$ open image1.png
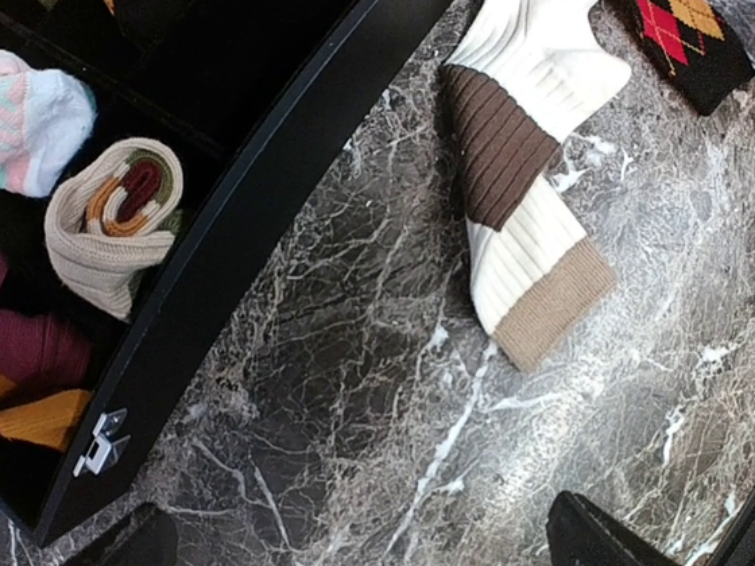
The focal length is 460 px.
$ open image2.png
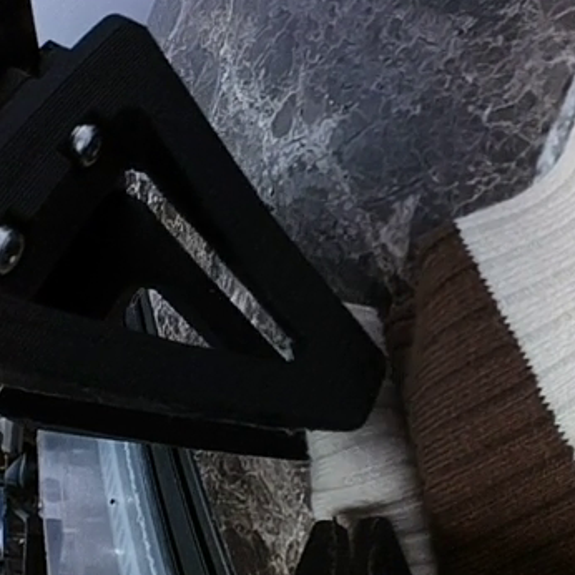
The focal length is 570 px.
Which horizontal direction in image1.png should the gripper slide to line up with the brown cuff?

right

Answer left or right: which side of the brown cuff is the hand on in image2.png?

left

